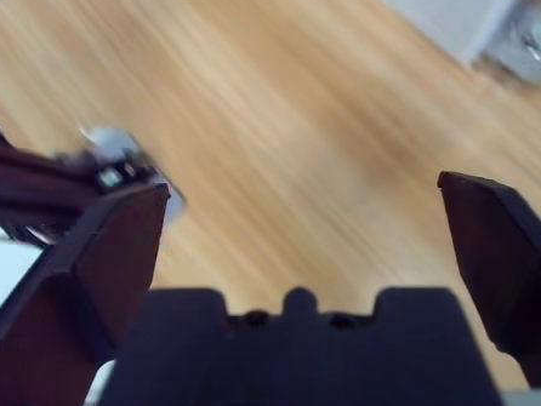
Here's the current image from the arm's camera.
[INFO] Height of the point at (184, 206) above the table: 0 mm
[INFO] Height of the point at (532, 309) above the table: 236 mm
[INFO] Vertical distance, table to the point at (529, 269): 239 mm
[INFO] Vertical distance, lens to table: 323 mm
